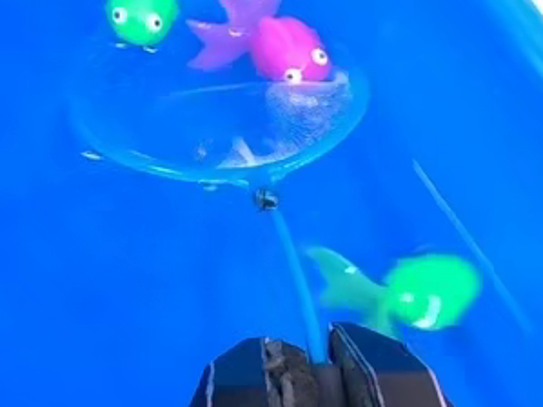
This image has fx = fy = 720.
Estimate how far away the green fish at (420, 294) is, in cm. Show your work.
Physical span ≈ 3.4 cm
Edges: (323, 289), (474, 298)
Apparent span = sqrt((474 - 323)^2 + (298 - 289)^2) = 151 px
Depth = focal length * physical span / apparent span = 720 * 3.4 / 151 = 16.2 cm
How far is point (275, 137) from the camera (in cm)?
18.0
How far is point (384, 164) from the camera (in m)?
0.178
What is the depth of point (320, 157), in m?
0.178
